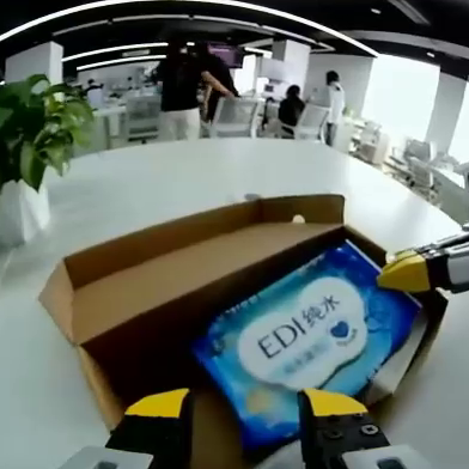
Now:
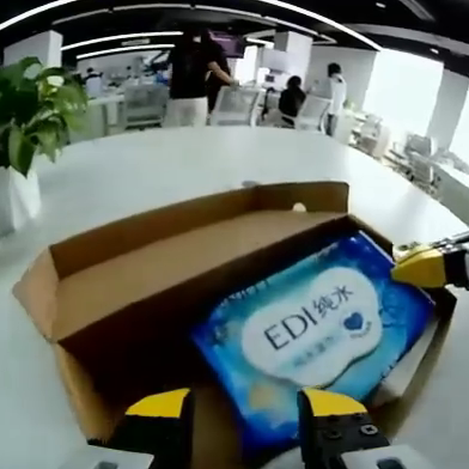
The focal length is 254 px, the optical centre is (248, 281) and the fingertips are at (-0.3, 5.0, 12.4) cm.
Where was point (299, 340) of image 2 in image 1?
[290, 348]
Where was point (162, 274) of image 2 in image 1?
[171, 285]
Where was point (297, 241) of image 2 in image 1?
[292, 252]
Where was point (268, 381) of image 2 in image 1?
[263, 387]
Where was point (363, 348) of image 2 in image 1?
[349, 354]
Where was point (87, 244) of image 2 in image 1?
[100, 256]
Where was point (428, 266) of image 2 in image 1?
[413, 271]
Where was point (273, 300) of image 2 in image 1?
[265, 312]
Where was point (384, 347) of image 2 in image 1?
[369, 352]
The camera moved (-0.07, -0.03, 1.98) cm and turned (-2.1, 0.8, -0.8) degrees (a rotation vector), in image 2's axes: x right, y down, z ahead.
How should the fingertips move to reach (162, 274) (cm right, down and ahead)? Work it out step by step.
In image 1: (171, 285)
Lens distortion: small
With the camera's turn undone = (171, 285) rotated by (2.1, -0.8, 0.8) degrees = (167, 275)
Parallax in x = 167 − 162 = 5 px, too small to triangulate
Depth by eye ≈ 17.8 cm
Right of the camera ≈ -6.3 cm
Down from the camera ≈ -0.5 cm
From the fingertips = (right, down, depth) − fingertips = (-6.3, -0.5, 17.8) − (-0.3, 5.0, 12.4) = (-6.0, -5.5, 5.4) cm
Between the fingers? no
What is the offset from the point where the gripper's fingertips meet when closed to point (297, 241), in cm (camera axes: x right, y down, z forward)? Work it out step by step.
In image 1: (292, 252)
Lens distortion: small
With the camera's turn undone = (292, 252) rotated by (2.1, -0.8, 0.8) degrees = (289, 243)
Parallax in x = 289 − 297 = -8 px, too small to triangulate
Depth by eye ≈ 22.1 cm
Right of the camera ≈ 4.4 cm
Down from the camera ≈ -3.6 cm
From the fingertips = (right, down, depth) − fingertips = (4.4, -3.6, 22.1) − (-0.3, 5.0, 12.4) = (4.7, -8.6, 9.7) cm
Between the fingers? no
